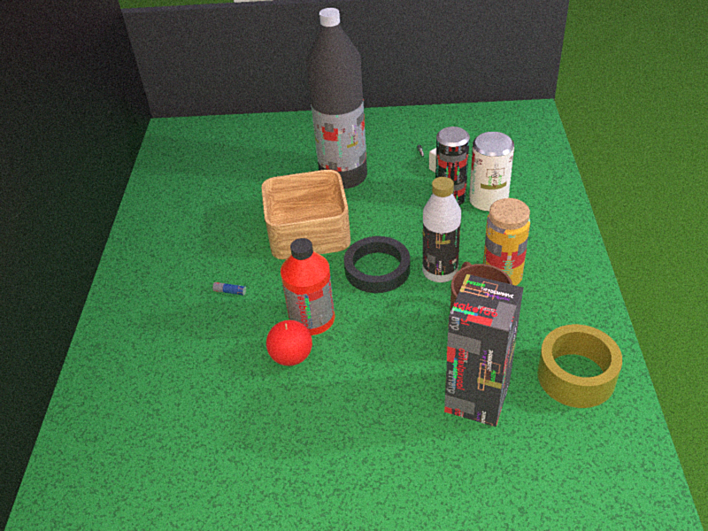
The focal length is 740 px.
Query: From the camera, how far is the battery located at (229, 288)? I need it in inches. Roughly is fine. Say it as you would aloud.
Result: forty-five inches
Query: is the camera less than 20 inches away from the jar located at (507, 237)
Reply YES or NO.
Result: NO
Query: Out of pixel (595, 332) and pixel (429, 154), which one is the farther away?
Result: pixel (429, 154)
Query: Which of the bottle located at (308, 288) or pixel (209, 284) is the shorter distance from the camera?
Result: the bottle located at (308, 288)
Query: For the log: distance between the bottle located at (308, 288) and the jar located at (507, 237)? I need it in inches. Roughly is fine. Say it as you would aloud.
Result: eleven inches
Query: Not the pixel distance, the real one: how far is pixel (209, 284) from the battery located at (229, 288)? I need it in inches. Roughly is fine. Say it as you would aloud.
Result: two inches
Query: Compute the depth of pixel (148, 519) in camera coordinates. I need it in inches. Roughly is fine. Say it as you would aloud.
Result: thirty-five inches
